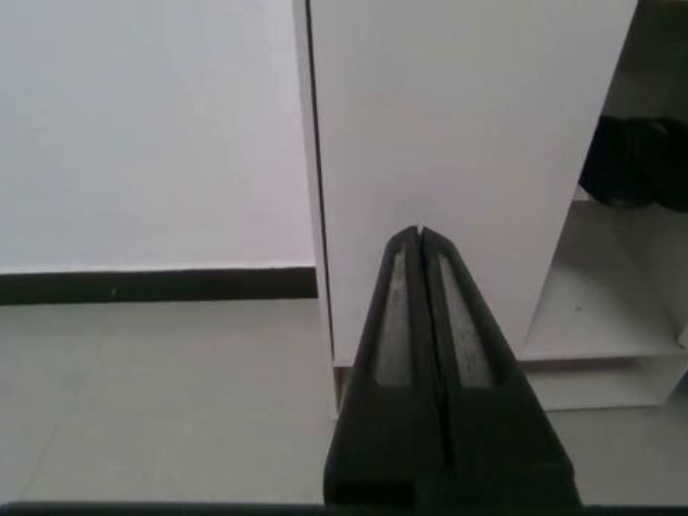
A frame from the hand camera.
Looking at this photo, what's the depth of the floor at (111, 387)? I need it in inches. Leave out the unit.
27.0

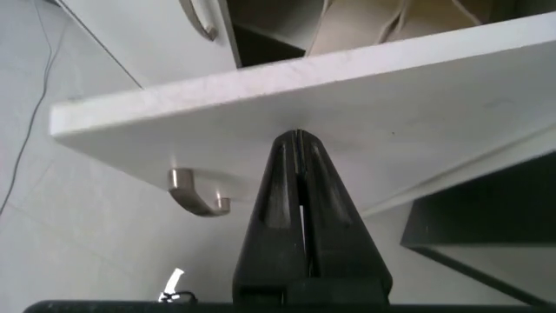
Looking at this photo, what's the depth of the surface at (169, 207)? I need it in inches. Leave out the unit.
31.3

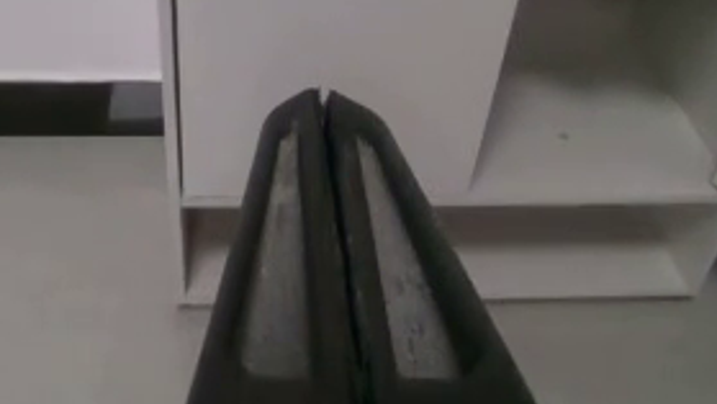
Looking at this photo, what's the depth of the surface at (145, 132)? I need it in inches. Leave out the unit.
33.6

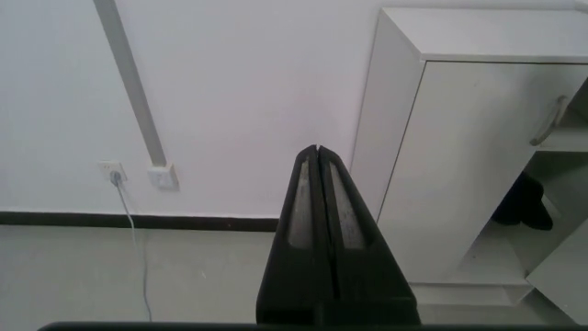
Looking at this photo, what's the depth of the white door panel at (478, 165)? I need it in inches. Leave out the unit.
18.6

